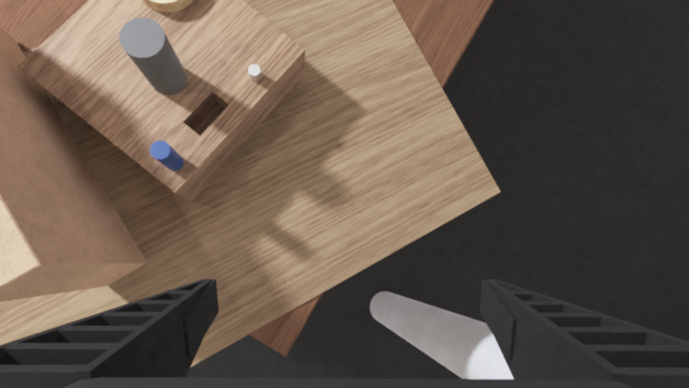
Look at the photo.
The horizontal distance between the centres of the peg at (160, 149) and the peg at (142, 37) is 73 millimetres.
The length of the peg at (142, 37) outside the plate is 65 millimetres.
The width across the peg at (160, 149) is 14 millimetres.
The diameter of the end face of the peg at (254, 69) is 10 millimetres.
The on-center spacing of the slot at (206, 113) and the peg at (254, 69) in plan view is 53 millimetres.
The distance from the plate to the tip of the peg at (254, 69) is 12 millimetres.
